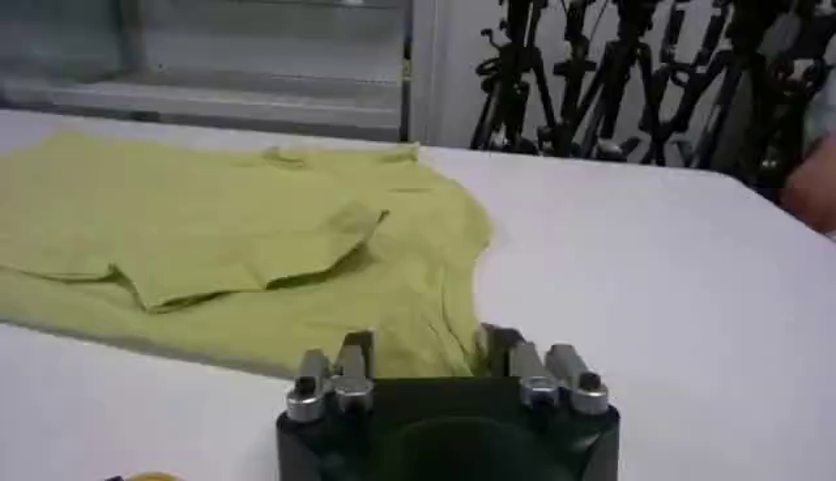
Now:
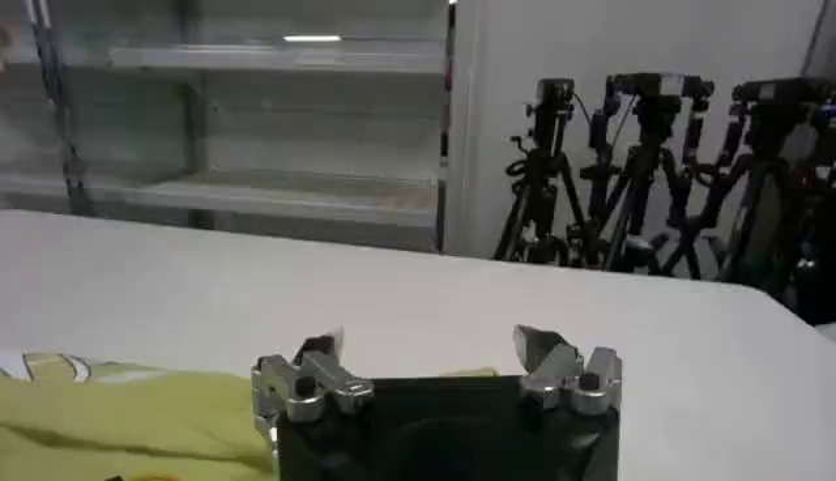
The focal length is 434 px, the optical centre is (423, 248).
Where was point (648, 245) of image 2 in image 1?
[619, 148]
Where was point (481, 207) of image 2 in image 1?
[450, 112]
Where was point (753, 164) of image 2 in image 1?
[731, 59]
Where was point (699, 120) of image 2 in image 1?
[681, 12]
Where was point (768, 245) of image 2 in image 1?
[736, 146]
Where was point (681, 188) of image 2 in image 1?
[656, 89]
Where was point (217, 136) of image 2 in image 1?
[154, 30]
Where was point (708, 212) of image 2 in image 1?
[681, 114]
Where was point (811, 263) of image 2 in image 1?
[774, 163]
